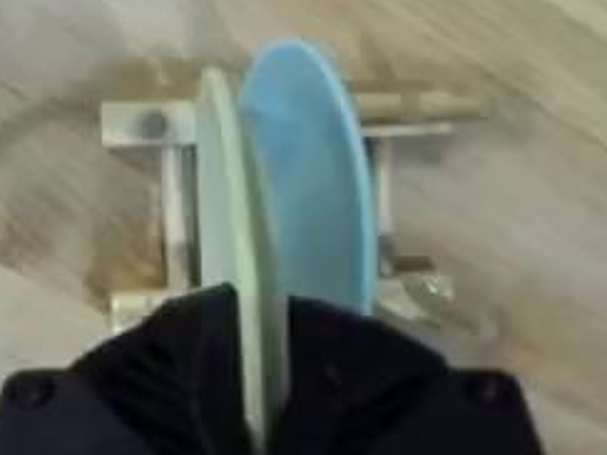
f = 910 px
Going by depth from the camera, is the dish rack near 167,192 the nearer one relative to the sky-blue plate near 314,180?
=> no
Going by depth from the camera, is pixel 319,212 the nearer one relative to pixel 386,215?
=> yes
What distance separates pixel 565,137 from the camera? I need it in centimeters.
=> Estimated at 36.6 cm.
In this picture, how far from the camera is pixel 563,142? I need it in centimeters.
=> Roughly 36.6 cm.
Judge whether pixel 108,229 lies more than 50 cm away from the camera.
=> no
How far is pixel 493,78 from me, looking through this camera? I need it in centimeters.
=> It's 35.6 cm away.
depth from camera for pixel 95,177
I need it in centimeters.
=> About 32.1 cm.
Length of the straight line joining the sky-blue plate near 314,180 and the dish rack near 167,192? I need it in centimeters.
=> My estimate is 9.5 cm.
